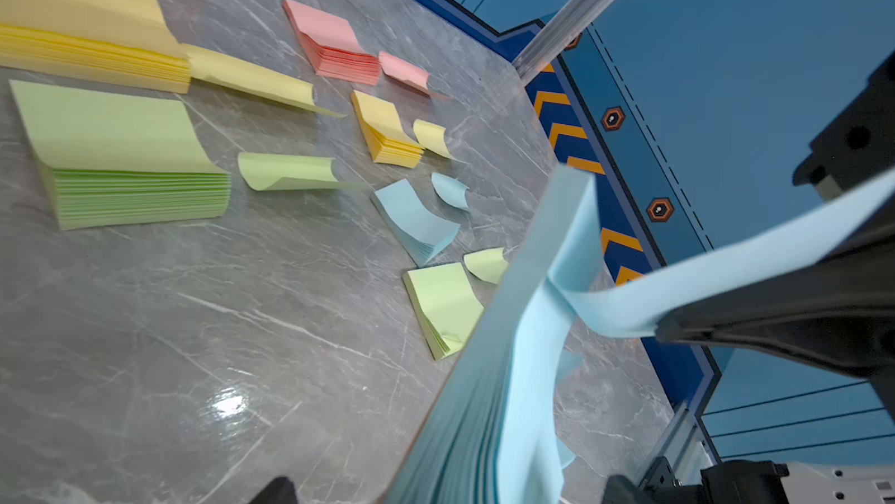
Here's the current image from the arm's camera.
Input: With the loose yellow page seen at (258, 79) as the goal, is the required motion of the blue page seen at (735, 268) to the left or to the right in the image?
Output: Left
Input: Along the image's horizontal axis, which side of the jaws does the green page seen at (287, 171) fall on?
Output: Left
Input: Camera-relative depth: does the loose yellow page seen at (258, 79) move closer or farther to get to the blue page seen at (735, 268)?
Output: Closer
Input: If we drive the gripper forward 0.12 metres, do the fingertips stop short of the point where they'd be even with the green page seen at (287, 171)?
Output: Yes
